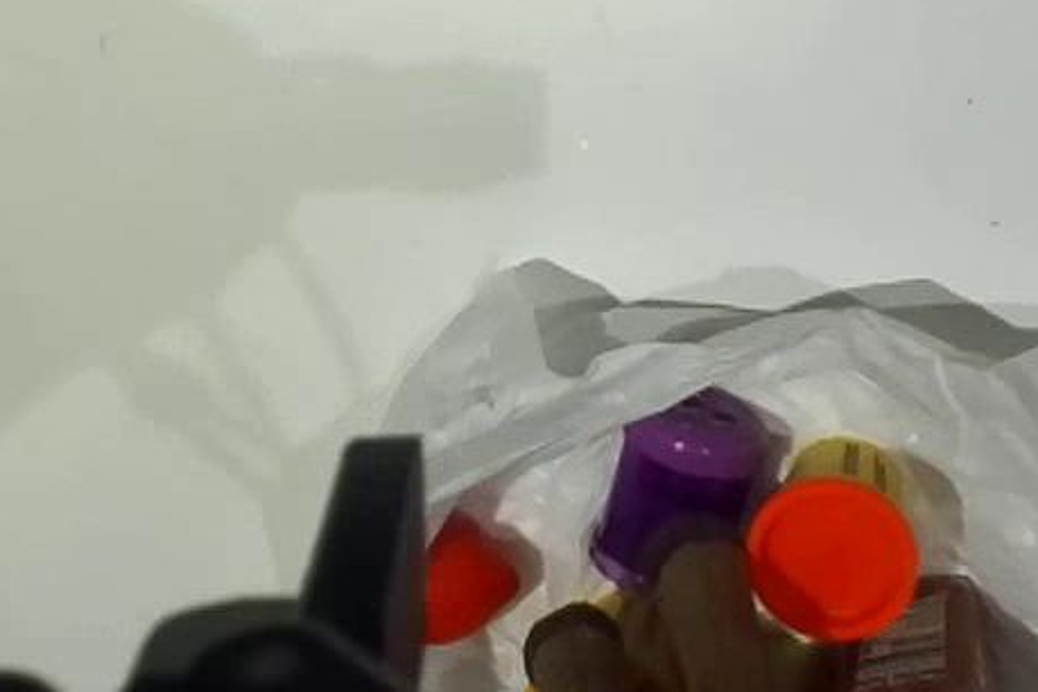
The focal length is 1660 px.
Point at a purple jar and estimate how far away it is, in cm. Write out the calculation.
Position in the image: (688, 469)
Edges: (616, 471), (744, 509)
Span in the image = √((744 − 616)² + (509 − 471)²) = 134 px
True span ≈ 4.2 cm
Distance = focal length × true span / span in the image = 1660 × 4.2 / 134 = 52.0 cm
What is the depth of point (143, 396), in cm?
60.0
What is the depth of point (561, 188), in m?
0.539
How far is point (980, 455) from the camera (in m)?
0.469
